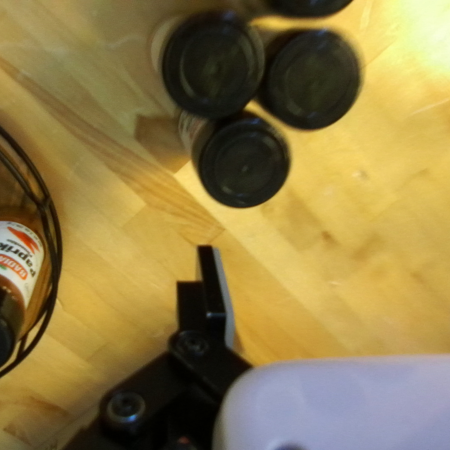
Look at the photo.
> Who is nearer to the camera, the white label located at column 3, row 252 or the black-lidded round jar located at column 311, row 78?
In the depth comparison of the white label located at column 3, row 252 and the black-lidded round jar located at column 311, row 78, the closer one is the black-lidded round jar.
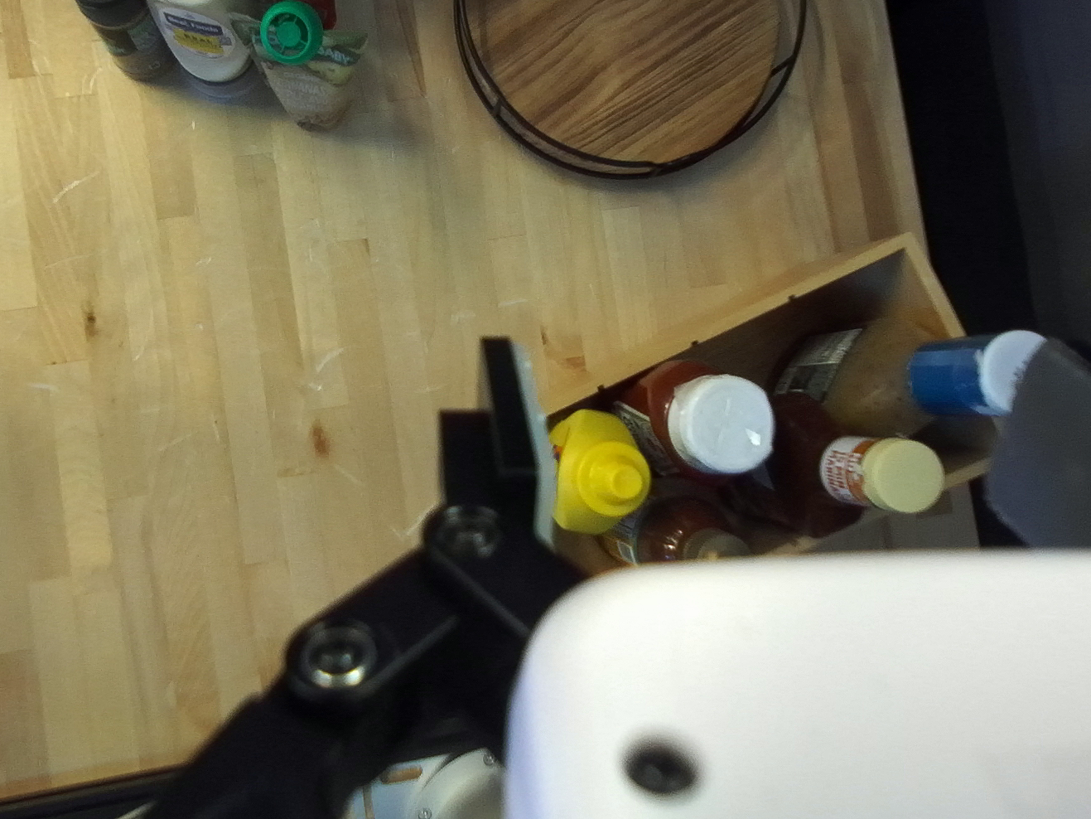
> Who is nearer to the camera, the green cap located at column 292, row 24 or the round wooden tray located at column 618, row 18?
In the depth comparison of the green cap located at column 292, row 24 and the round wooden tray located at column 618, row 18, the closer one is the green cap.
